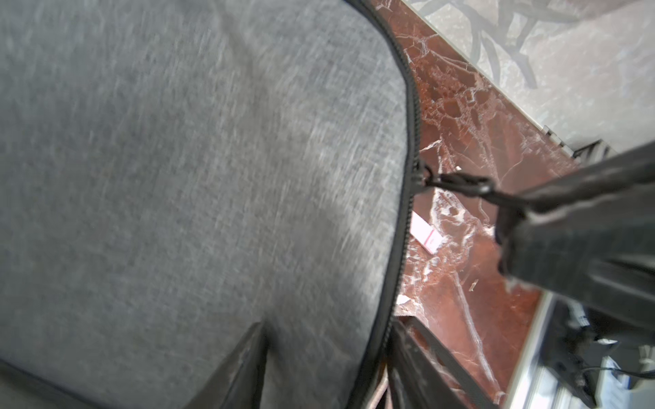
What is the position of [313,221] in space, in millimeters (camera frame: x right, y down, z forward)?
(-5, 6, 82)

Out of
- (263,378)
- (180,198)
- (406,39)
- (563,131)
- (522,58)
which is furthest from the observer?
(563,131)

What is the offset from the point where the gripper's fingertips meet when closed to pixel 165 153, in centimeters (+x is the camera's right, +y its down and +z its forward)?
(-7.1, -7.1, 0.6)

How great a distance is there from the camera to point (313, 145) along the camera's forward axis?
0.267 feet

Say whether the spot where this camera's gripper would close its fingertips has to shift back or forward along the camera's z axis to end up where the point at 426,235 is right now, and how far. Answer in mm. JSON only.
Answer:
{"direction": "forward", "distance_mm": 189}

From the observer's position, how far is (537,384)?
0.859ft

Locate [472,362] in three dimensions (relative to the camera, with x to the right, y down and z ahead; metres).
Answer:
(0.162, 0.164, 0.252)

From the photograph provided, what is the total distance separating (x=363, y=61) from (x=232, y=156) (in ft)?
0.204

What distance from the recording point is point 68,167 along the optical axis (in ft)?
0.341

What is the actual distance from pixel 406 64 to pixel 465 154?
317 millimetres

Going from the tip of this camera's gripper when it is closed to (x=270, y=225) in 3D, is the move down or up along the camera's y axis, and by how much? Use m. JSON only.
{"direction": "up", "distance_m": 0.042}

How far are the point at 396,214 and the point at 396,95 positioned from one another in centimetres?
4.0

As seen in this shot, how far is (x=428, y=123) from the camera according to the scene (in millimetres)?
348

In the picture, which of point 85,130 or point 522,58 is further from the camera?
point 522,58

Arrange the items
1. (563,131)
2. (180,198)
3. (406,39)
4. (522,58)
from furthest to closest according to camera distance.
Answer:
(563,131), (522,58), (406,39), (180,198)

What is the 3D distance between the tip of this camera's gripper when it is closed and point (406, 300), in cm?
19.1

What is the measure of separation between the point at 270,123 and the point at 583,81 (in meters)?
0.587

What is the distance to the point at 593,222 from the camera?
47 millimetres

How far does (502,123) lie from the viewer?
0.385 m

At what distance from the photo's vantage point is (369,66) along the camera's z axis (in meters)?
0.084

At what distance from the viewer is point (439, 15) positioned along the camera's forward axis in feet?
1.555

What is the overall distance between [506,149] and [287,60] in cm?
41.7

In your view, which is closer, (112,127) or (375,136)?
(375,136)

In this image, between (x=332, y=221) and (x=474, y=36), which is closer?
(x=332, y=221)

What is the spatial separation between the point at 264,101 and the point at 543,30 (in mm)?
553

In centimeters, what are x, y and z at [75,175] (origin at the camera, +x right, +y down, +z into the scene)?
(-11.4, -1.2, 10.4)

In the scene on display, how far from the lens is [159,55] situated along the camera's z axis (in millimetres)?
102
